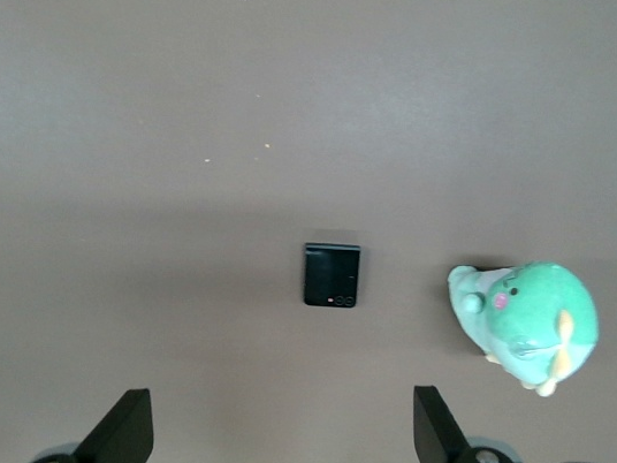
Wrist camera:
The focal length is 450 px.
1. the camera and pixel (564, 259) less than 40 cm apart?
No
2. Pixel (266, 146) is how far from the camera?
I'd say 57.5 cm.
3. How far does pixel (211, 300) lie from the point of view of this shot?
Its depth is about 61.3 cm.
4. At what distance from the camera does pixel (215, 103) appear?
About 56.9 cm.
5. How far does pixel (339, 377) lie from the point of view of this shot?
The depth is 62.4 cm.
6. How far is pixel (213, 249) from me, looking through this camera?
Pixel (213, 249) sits about 60.1 cm away.
